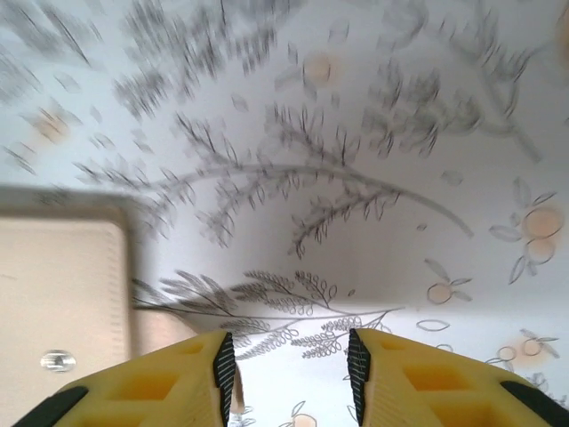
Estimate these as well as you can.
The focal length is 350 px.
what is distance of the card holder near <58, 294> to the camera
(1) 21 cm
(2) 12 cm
2
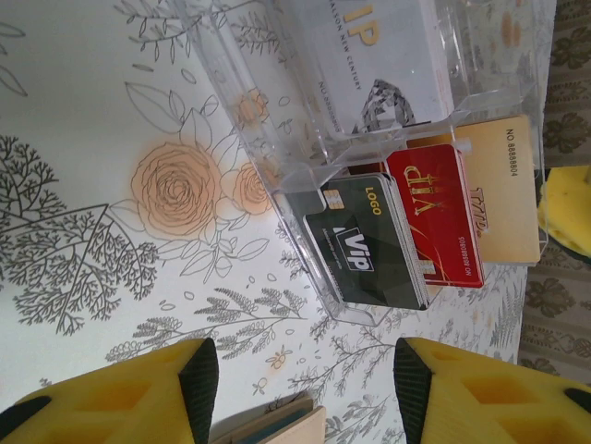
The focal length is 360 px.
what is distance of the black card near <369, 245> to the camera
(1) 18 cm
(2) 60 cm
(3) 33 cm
1
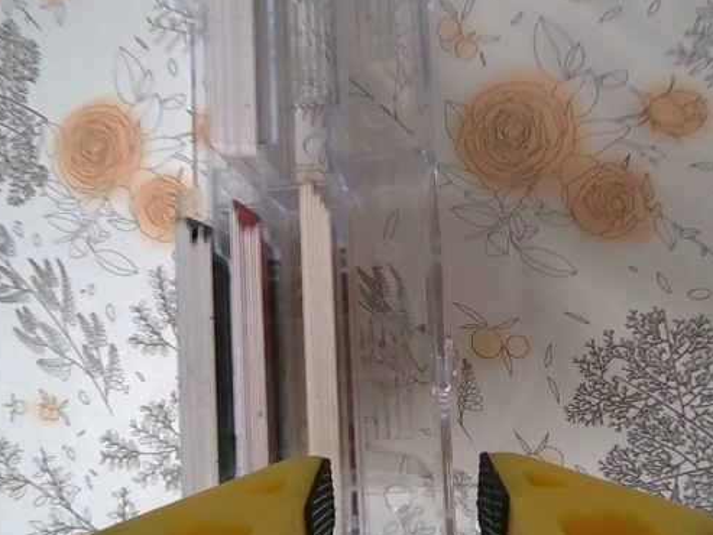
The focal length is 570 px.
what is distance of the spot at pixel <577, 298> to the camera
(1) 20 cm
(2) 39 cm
1
